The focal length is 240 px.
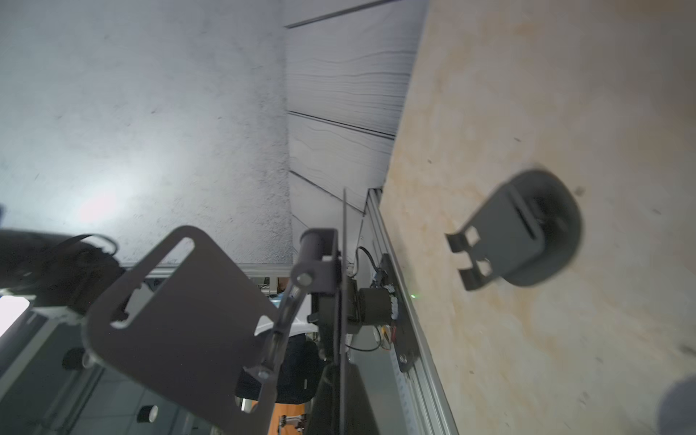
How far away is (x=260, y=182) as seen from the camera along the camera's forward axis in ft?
1.899

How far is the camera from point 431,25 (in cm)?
33.7

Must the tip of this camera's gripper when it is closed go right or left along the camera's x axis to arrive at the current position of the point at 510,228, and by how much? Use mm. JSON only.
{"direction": "right", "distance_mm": 126}

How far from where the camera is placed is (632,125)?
130mm

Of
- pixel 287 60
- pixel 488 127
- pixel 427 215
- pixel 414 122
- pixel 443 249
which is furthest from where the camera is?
pixel 287 60

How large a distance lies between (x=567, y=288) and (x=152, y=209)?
75.8cm

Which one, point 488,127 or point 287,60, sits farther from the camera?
point 287,60

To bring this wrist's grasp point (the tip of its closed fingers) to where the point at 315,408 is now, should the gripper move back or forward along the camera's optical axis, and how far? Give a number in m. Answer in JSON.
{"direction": "back", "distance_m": 0.025}

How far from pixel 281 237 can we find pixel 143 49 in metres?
0.444

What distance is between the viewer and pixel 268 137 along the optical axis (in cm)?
51.4

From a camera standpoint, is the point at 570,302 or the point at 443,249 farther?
the point at 443,249

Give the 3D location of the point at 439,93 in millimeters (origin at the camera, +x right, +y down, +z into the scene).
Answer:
(125, -166, 315)

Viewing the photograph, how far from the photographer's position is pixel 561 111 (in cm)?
16.6

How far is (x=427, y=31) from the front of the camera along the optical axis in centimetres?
34.8

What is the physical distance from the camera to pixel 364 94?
1.560 ft

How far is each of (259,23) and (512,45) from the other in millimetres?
381

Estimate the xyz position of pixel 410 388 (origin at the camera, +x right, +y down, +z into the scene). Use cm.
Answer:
(10.4, 22.3, 37.3)

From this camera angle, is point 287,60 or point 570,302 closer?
point 570,302

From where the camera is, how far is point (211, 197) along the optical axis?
1.935 ft

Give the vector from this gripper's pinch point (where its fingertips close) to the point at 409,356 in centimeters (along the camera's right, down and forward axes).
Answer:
(9.9, 12.5, 27.1)

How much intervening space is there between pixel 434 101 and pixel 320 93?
23.6 cm

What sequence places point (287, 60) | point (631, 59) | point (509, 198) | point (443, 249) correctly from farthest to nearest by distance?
point (287, 60) → point (443, 249) → point (509, 198) → point (631, 59)

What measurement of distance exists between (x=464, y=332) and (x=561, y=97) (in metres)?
0.211

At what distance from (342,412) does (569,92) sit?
0.222 meters

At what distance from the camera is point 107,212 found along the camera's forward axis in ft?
1.934

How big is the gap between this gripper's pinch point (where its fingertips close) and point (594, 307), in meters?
0.159

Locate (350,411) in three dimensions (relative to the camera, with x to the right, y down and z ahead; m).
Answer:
(0.002, 0.047, 0.068)
